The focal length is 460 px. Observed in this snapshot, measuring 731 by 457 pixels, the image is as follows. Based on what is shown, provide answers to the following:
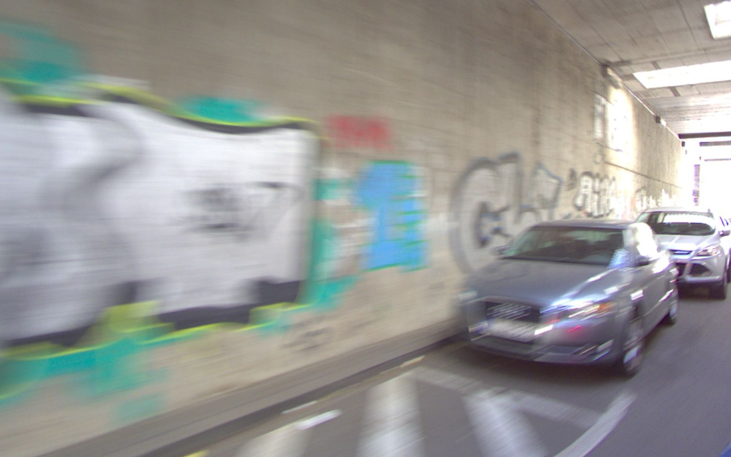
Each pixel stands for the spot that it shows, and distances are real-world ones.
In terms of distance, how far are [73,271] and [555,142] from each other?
8.28 meters

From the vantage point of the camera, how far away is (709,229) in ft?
27.9

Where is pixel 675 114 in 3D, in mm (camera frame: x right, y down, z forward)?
(12630, -4462, 18113)

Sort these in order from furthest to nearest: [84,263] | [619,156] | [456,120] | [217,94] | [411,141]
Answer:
[619,156], [456,120], [411,141], [217,94], [84,263]

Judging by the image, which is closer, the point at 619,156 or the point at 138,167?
the point at 138,167

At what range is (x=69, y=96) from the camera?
9.23ft

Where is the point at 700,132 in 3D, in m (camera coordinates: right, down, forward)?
(16.35, -4.53, 21.69)

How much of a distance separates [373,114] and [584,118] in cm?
719

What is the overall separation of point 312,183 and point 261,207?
1.88 ft

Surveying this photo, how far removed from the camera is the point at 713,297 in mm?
8043

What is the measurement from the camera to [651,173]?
1595 cm

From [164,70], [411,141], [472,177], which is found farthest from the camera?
[472,177]

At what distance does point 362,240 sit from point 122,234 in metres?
2.30

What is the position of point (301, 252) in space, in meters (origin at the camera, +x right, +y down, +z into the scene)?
(-0.57, 0.20, 4.18)

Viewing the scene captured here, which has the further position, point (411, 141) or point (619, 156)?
point (619, 156)

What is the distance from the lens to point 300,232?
4152mm

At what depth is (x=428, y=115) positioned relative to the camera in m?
5.61

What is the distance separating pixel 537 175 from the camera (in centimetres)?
823

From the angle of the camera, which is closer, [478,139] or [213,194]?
[213,194]

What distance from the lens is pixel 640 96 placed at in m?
14.3

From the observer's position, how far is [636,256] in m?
4.72

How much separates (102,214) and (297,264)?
65.0 inches

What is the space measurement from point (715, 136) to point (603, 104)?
52.4ft
